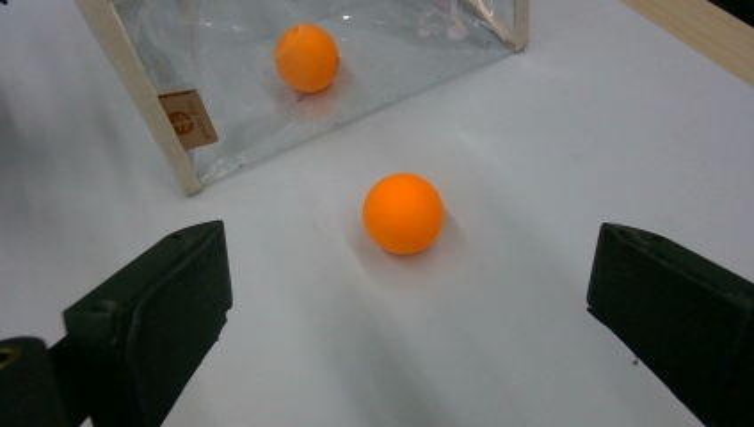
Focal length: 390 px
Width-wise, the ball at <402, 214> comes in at 3.8 cm.
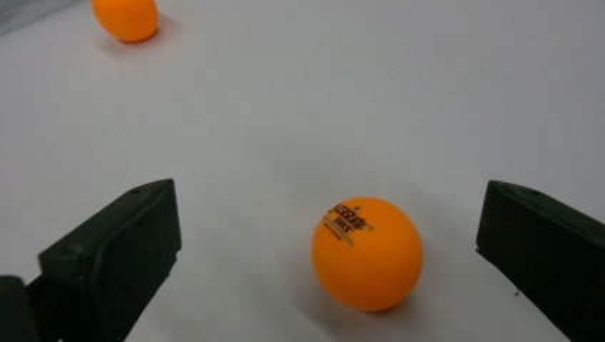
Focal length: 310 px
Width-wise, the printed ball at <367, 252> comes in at 3.8 cm.
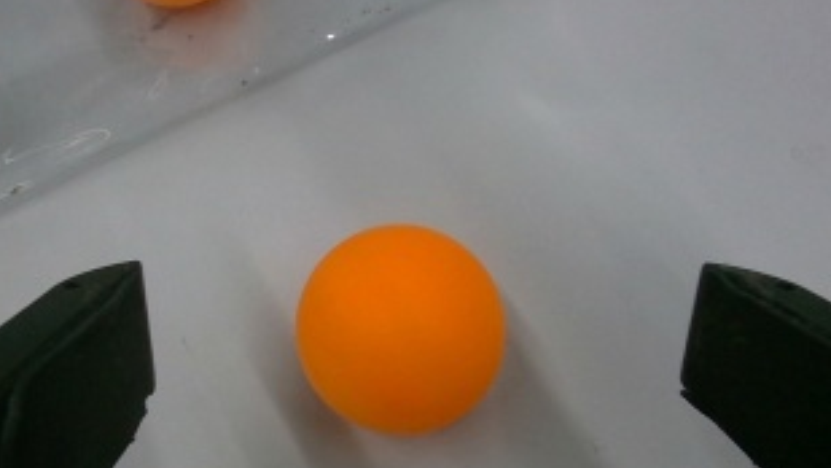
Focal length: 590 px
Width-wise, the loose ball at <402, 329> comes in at 3.9 cm.
